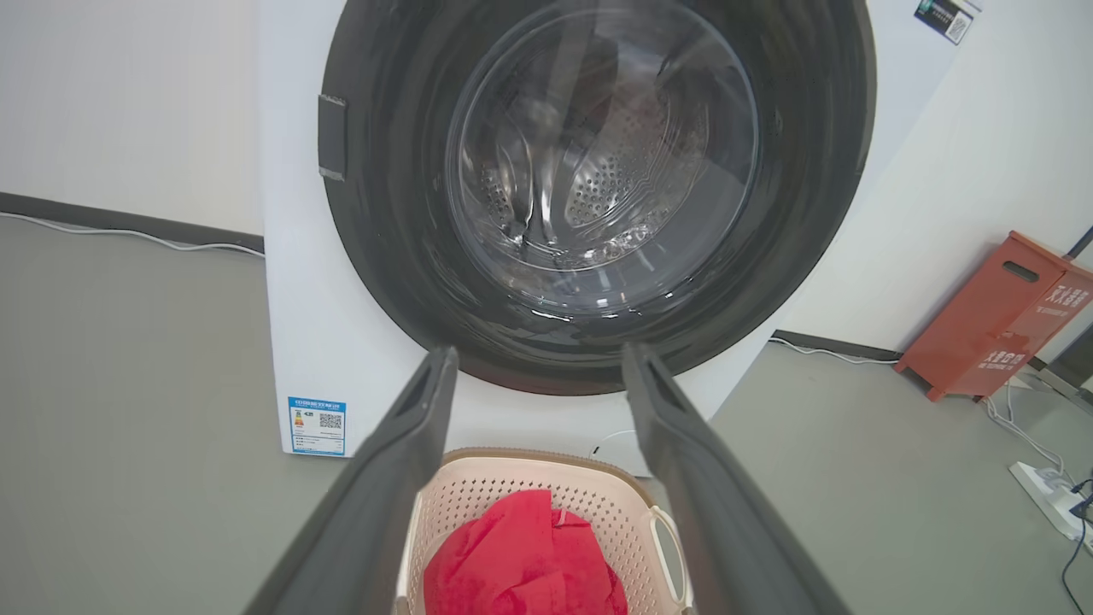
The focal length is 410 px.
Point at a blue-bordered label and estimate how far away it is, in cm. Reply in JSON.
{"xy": [317, 417], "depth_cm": 51.4}
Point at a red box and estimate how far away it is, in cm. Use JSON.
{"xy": [1003, 338], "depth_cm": 101.6}
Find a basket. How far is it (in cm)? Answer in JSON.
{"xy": [598, 492], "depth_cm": 52.4}
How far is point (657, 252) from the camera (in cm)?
47.6
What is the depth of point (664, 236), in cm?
47.2
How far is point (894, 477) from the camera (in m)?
0.86
